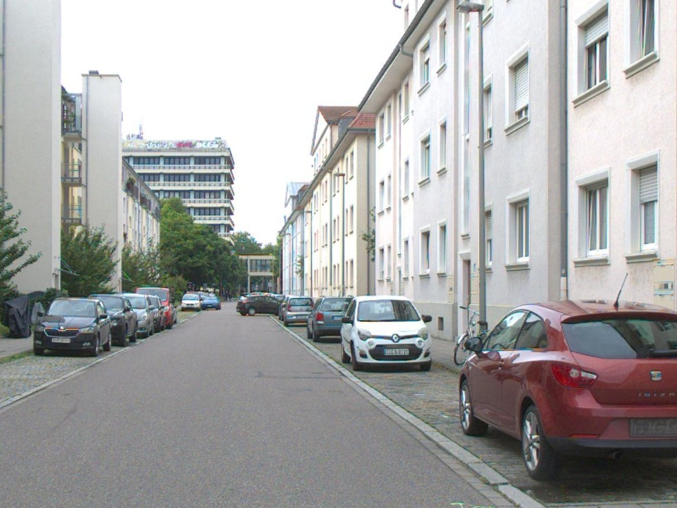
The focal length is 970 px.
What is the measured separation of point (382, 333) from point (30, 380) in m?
6.95

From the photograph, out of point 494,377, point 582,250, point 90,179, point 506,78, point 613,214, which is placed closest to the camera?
point 494,377

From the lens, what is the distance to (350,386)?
16.3 meters

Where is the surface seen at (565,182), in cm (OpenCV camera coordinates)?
(465, -139, 2032)

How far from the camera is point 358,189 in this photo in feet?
181

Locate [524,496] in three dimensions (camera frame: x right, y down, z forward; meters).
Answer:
(1.40, 1.75, 7.40)

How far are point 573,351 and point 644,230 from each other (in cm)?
980

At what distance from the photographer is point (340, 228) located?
63849mm

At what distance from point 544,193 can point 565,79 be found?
2.24 m

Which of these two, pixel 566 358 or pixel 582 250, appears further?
pixel 582 250

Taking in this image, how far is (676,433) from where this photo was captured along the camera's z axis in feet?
23.7

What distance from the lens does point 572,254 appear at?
20.1 m

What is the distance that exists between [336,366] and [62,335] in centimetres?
774

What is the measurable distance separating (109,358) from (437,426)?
14.2 m

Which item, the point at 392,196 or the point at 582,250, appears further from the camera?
the point at 392,196

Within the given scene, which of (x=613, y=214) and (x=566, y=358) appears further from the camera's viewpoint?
(x=613, y=214)

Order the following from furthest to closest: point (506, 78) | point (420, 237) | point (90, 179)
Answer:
point (90, 179), point (420, 237), point (506, 78)

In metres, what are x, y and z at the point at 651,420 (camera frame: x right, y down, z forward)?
(2.27, 1.15, 7.20)

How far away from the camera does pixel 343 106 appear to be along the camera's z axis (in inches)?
3072

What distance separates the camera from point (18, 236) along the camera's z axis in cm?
4362

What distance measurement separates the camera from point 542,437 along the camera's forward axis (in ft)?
26.7

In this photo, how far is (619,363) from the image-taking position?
25.4 feet

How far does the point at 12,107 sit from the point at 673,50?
1375 inches
